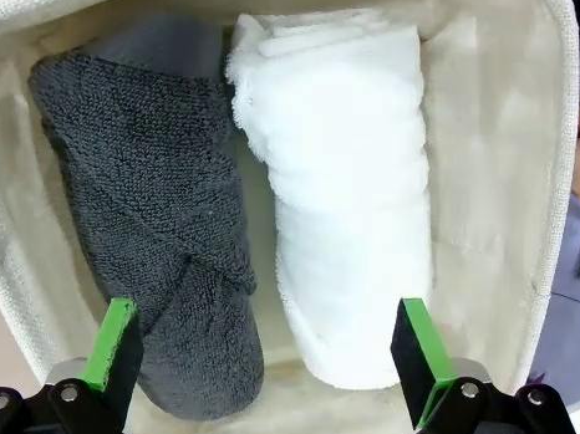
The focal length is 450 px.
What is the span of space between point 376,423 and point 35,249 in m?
0.227

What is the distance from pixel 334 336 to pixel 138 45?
0.175 meters

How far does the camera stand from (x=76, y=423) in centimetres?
8.0

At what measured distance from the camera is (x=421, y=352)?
0.365ft

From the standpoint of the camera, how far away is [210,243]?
0.621ft

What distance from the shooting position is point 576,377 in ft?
5.727

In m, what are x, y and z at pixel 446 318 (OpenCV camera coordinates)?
(0.096, 0.063, 0.260)

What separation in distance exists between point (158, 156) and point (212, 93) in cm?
3.1

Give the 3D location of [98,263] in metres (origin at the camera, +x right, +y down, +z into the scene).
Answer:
(-0.082, 0.020, 0.182)

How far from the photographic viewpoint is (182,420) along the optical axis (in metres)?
0.278

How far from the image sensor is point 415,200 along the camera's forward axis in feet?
0.653

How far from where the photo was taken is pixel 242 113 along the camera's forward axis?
0.591ft

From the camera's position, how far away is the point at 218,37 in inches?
6.27

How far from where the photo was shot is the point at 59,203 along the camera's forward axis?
6.83 inches

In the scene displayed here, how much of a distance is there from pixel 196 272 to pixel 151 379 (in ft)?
0.229

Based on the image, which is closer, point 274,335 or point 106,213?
point 106,213

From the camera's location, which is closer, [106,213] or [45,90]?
[45,90]

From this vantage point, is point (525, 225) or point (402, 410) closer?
point (525, 225)

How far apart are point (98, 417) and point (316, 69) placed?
13.6 cm

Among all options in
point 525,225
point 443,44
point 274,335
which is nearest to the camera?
point 525,225

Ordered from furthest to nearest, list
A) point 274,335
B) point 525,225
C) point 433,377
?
point 274,335 → point 525,225 → point 433,377

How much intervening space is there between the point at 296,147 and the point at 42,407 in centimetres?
12.8

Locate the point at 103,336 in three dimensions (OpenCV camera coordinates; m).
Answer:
(-0.051, 0.033, 0.114)
